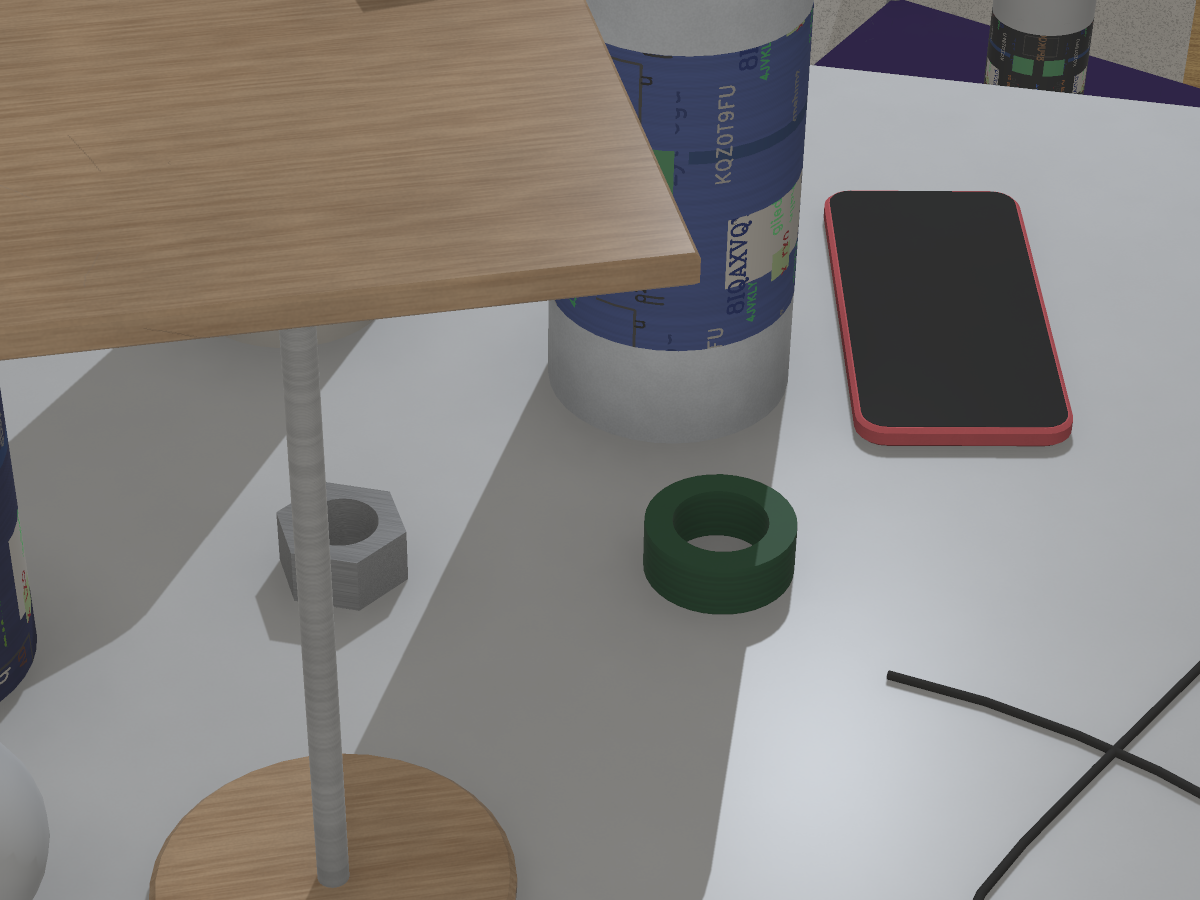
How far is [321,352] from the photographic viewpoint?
1003 mm

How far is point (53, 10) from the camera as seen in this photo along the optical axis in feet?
2.103

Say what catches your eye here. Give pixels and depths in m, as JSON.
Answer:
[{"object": "nut", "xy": [354, 545], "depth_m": 0.882}]

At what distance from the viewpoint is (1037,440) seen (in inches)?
37.79

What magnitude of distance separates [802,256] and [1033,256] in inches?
3.56

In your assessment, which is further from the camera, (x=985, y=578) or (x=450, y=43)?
(x=985, y=578)

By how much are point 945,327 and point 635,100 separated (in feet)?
0.606

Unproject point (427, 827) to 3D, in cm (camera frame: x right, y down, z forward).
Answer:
(-5.1, 11.1, 79.8)

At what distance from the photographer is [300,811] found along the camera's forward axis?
803 mm

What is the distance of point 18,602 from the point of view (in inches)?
32.93

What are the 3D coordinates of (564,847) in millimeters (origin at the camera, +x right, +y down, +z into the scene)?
(-10, 117, 803)

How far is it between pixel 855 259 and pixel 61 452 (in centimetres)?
31.0

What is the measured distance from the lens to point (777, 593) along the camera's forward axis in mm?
893

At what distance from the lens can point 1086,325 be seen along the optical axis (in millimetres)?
1024

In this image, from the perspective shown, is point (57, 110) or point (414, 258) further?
point (57, 110)

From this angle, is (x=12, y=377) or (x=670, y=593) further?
(x=12, y=377)

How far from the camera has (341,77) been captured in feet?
2.026

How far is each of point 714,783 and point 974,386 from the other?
220 millimetres
